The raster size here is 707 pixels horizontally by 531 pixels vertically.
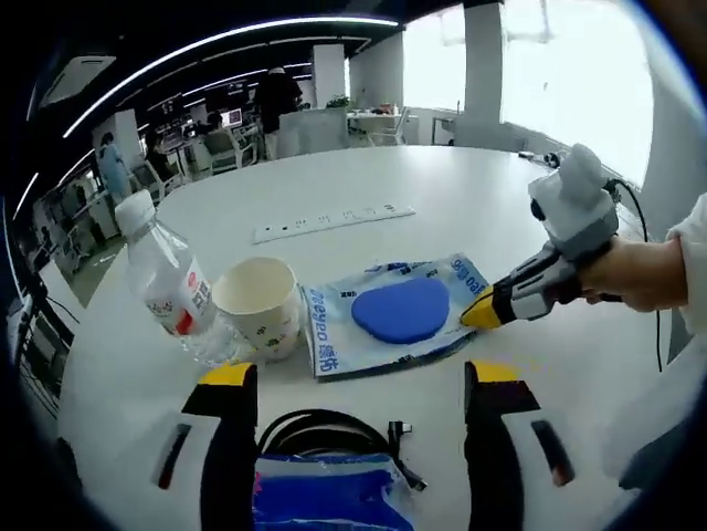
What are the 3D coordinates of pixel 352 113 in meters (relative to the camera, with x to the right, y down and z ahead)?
(-0.125, -2.344, 3.118)

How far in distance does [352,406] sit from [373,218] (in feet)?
1.033

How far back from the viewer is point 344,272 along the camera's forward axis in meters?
0.303

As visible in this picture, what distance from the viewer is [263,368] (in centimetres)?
19.5

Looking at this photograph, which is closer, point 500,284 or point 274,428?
point 274,428

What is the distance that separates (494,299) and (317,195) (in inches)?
16.88

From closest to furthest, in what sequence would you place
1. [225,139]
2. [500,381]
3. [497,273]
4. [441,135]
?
[500,381] < [497,273] < [225,139] < [441,135]

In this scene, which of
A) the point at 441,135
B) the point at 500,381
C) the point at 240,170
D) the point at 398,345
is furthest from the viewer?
the point at 441,135

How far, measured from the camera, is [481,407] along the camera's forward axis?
67 millimetres

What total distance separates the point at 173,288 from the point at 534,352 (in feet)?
1.120

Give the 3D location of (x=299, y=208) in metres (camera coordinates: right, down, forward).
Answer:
(-0.124, -0.111, 0.456)

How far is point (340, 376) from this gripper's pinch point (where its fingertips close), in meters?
0.088

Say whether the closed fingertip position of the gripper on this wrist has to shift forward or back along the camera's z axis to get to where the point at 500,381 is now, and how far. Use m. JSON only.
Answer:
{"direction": "back", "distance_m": 0.043}

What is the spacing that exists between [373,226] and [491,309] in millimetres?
249

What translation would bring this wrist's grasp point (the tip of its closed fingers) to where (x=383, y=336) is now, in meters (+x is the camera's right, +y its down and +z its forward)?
(0.025, 0.020, 0.090)

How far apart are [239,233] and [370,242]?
0.245 meters

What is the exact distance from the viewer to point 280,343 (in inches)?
7.31

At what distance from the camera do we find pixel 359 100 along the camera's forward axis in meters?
4.798

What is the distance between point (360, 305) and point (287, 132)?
1.483 m

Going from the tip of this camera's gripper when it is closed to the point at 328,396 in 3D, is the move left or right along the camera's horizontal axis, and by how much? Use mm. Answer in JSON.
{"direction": "left", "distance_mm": 25}

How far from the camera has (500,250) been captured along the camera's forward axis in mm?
334

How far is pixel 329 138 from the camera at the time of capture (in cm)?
138.0

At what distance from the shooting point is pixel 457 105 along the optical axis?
2.468 meters

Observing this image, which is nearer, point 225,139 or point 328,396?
point 328,396

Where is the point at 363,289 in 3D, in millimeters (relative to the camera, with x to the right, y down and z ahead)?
(4, 30, 267)

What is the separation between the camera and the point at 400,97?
3.669m

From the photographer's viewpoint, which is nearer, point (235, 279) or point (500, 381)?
point (500, 381)
